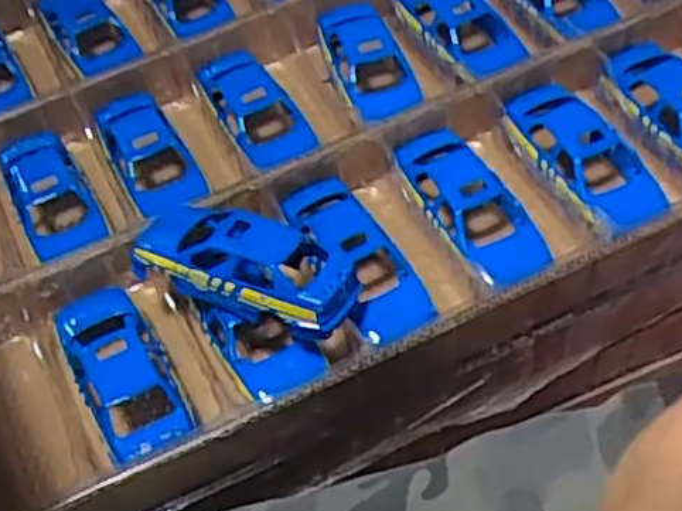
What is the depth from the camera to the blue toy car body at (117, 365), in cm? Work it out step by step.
Opposite edges: (85, 296), (159, 448)
Actual span across the view: about 9.5 cm
Span in the image = sqrt((159 - 85)^2 + (448 - 296)^2) = 169 px
Focal length: about 890 px
Depth = focal length * actual span / span in the image = 890 * 9.5 / 169 = 50.0 cm
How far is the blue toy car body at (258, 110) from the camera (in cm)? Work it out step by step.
Opposite edges: (218, 58), (290, 161)
Actual span across the view: about 8.7 cm
Span in the image = sqrt((290 - 218)^2 + (161 - 58)^2) = 126 px
Depth = focal length * actual span / span in the image = 890 * 8.7 / 126 = 61.5 cm
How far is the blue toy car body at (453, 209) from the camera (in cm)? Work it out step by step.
Opposite edges: (413, 138), (529, 276)
Actual span across the view: about 11.0 cm
Span in the image = sqrt((529 - 413)^2 + (276 - 138)^2) = 180 px
Depth = focal length * actual span / span in the image = 890 * 11.0 / 180 = 54.4 cm
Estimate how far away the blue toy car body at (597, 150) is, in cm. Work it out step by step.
Opposite edges: (520, 94), (648, 222)
Actual span across the view: about 11.4 cm
Span in the image = sqrt((648 - 520)^2 + (222 - 94)^2) = 181 px
Depth = focal length * actual span / span in the image = 890 * 11.4 / 181 = 56.1 cm
